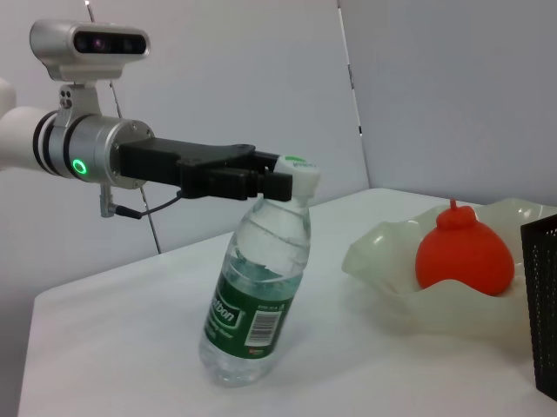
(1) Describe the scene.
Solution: A robot arm with a black gripper and a mounted camera holds a tilted clear plastic bottle with a green label over a white table. To the right, a pale wavy-edged bowl holds a round red object, next to a black mesh item partly out of view. Plain light grey walls or panels stand behind the table.
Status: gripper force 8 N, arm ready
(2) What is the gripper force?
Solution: 8 N
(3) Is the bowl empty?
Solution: No, there is a round red object in it.
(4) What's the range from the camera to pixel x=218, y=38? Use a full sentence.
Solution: The range from the camera to pixel x=218, y=38 is 83.2 cm.
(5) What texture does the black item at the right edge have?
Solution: It has a fine mesh texture with many small holes.
